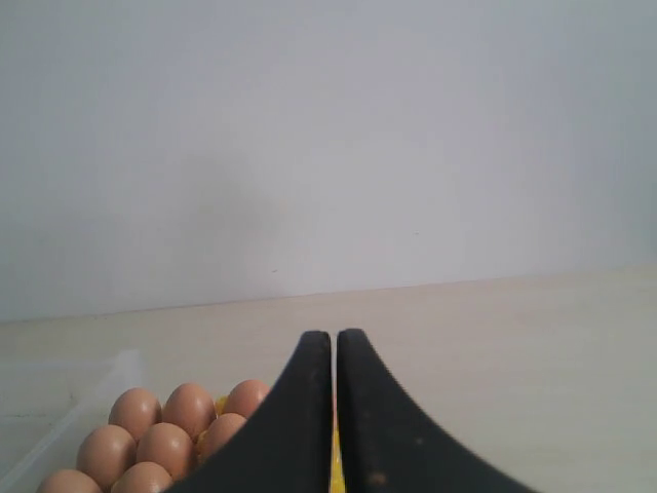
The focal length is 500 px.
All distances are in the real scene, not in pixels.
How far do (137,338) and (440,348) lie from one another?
388mm

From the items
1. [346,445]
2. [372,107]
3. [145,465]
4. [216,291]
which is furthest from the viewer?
[216,291]

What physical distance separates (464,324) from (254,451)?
0.568 m

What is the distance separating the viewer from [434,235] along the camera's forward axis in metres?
0.692

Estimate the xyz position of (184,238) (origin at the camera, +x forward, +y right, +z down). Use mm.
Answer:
(709, -200, 16)

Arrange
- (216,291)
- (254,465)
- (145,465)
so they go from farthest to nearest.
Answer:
(216,291) → (145,465) → (254,465)

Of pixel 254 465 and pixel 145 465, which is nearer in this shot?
pixel 254 465

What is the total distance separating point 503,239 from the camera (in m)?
0.689

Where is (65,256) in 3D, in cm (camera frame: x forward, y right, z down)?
(72.7, -37.3, 4.1)

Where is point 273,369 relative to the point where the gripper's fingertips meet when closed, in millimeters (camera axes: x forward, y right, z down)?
(439, -60, 122)

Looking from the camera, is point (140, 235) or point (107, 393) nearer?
point (107, 393)

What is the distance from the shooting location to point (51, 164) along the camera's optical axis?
2.233 ft

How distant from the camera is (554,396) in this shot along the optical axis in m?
0.465

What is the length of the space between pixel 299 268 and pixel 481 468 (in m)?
0.656

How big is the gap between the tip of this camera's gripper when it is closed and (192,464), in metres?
0.302

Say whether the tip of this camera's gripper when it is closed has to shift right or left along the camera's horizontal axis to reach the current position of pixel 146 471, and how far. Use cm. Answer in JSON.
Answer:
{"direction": "left", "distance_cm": 11.9}

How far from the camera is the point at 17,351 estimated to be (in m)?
0.668

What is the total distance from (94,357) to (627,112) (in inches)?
28.35

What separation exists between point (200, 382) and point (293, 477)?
52.4cm

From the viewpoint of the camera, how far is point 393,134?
0.645m

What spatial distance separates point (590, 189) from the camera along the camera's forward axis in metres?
0.659

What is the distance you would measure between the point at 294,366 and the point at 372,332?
526mm

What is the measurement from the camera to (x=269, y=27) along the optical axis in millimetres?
607

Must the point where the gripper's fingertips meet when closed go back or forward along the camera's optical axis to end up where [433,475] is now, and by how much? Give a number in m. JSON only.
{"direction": "back", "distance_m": 0.057}

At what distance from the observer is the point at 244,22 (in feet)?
1.989

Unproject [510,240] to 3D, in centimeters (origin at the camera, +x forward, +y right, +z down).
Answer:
(69.0, 24.9, 1.8)

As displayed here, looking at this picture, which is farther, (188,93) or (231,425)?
(188,93)
